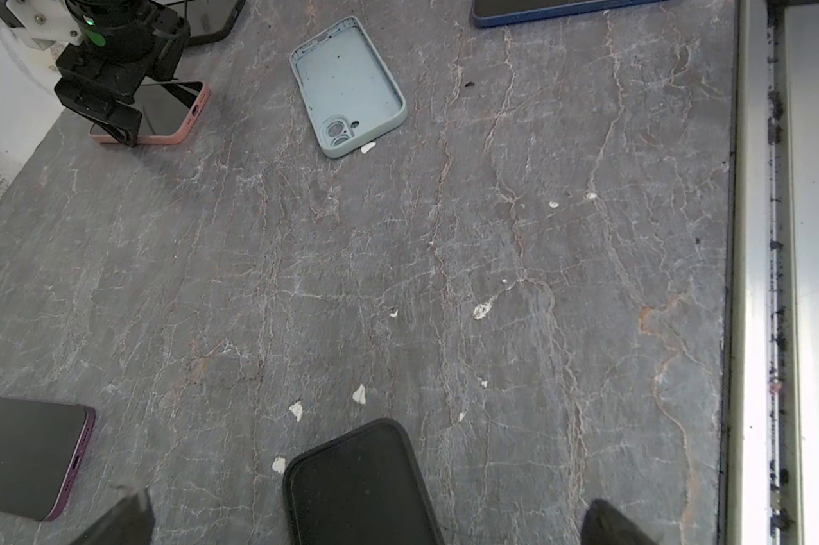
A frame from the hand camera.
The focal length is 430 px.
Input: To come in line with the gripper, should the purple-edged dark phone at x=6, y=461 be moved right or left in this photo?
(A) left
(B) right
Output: (B) right
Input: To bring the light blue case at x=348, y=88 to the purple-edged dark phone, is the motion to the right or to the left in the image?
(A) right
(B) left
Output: (B) left
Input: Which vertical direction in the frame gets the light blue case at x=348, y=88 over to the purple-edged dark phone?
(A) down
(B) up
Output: (A) down
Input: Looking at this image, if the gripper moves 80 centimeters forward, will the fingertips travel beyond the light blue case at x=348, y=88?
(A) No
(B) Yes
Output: (B) Yes
